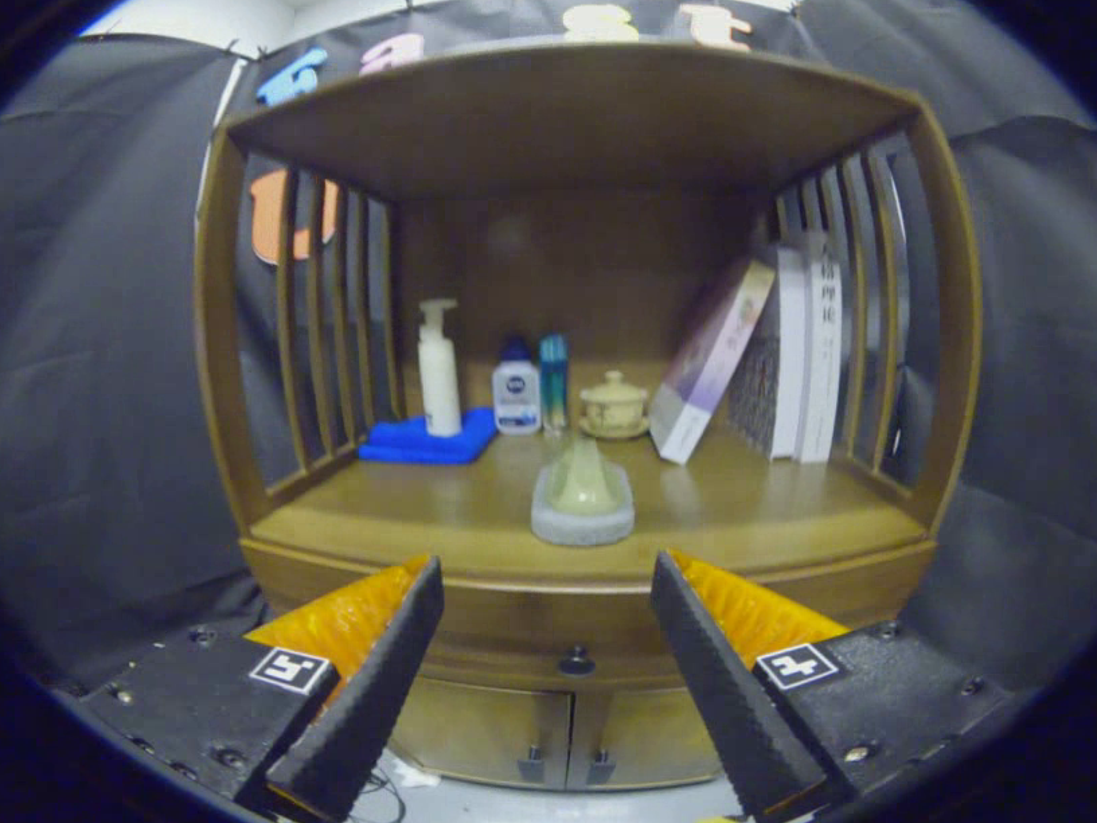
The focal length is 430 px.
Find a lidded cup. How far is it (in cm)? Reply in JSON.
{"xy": [613, 408], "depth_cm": 48.7}
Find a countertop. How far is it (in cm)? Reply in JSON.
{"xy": [477, 531], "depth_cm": 29.7}
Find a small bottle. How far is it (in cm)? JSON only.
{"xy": [516, 396], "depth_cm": 53.6}
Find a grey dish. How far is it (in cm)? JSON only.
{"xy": [581, 511], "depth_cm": 27.4}
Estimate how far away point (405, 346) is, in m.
0.585
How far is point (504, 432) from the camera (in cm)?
54.6
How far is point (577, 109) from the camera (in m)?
0.282
